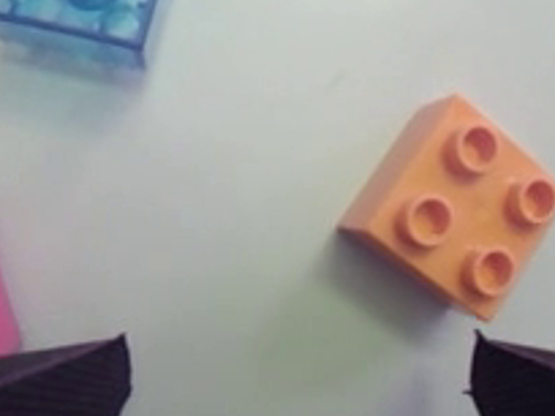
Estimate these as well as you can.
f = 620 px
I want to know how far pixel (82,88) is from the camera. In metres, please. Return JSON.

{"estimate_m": 0.116}

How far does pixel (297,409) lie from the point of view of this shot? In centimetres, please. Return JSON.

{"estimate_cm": 12.4}

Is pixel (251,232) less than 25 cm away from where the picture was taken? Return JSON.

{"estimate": true}

